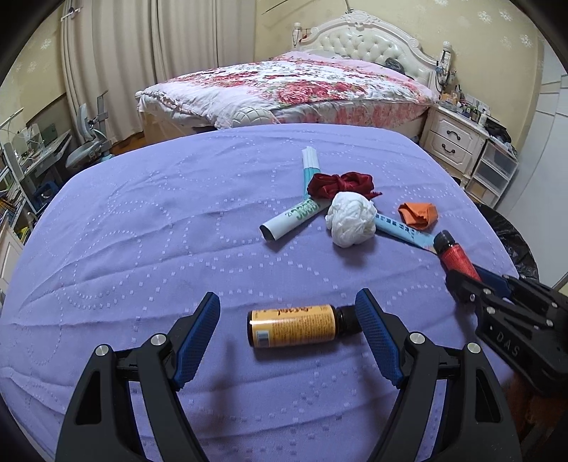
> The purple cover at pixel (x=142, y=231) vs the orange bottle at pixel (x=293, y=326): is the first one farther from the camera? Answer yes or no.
yes
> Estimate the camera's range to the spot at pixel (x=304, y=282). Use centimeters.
Roughly 15.6 centimeters.
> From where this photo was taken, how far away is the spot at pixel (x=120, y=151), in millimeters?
1807 millimeters from the camera.
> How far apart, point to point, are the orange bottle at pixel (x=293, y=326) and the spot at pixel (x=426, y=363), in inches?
roughly 3.1 inches
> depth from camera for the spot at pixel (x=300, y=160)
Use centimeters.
26.6 centimeters or so.
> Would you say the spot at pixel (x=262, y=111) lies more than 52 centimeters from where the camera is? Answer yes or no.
no
